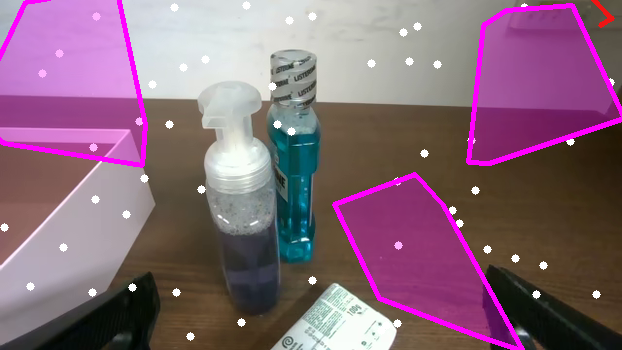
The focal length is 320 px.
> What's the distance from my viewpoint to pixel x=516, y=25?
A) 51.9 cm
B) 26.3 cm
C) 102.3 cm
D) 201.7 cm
A) 51.9 cm
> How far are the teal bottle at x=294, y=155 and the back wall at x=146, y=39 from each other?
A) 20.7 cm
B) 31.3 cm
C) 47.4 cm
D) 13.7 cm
C) 47.4 cm
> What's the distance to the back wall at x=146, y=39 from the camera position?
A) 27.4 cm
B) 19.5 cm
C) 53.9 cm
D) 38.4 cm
C) 53.9 cm
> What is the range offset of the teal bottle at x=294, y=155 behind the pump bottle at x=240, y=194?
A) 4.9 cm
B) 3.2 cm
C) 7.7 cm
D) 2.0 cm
B) 3.2 cm
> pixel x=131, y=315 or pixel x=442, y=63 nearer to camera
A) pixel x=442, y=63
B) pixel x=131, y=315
B) pixel x=131, y=315
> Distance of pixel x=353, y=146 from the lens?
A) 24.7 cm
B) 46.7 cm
B) 46.7 cm
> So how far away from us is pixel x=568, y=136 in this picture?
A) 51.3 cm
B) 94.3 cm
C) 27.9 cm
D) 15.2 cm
A) 51.3 cm
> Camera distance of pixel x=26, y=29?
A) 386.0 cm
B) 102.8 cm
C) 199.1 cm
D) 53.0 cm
D) 53.0 cm
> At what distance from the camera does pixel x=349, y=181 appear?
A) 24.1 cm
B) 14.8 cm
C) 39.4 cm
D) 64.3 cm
C) 39.4 cm
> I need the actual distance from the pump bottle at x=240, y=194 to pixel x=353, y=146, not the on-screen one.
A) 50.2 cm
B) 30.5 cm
B) 30.5 cm
